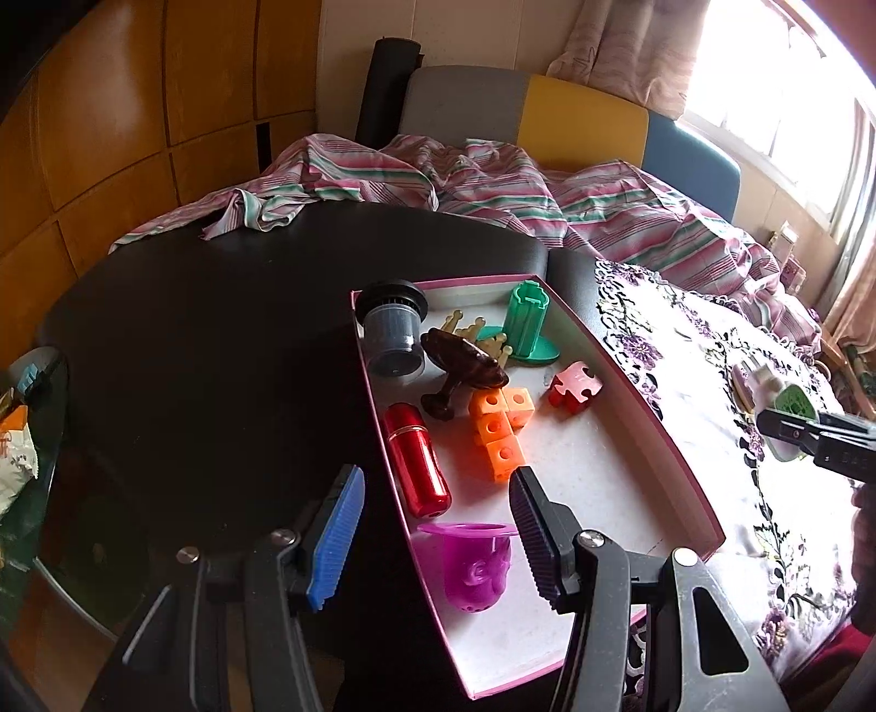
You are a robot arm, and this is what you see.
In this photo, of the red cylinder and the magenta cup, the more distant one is the red cylinder.
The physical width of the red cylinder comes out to 0.025 metres.
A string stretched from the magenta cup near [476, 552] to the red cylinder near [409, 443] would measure 0.076 metres.
